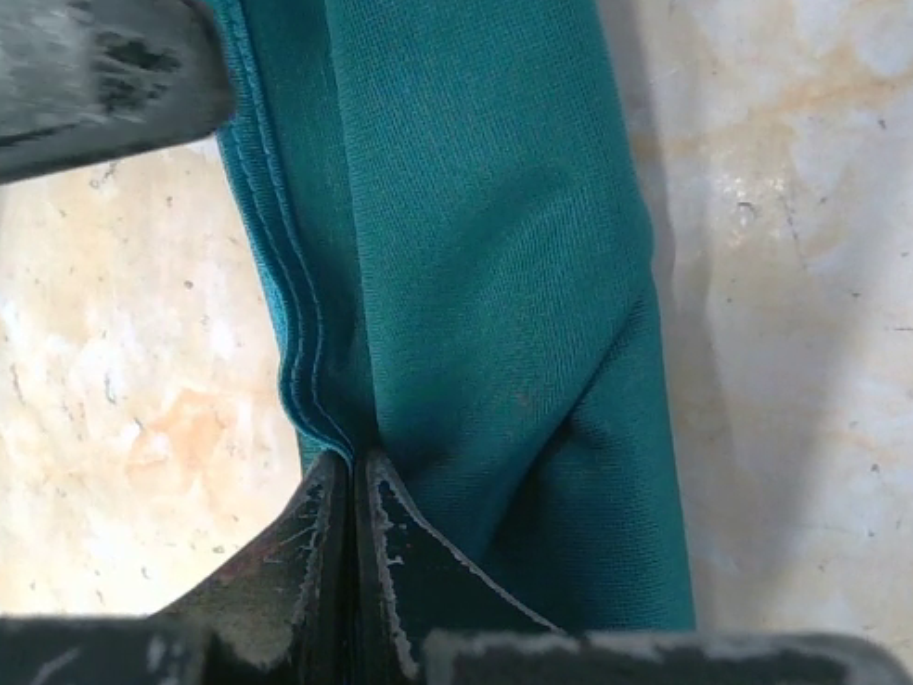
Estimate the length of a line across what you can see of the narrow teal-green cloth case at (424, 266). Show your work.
Physical size ≈ 6.6 cm
Opposite edges: (270, 305), (644, 211)
Apparent size = √((644 − 270)² + (305 − 211)²) = 386 px
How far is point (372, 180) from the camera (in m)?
0.126
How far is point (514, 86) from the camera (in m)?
0.118
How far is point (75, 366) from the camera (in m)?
0.202
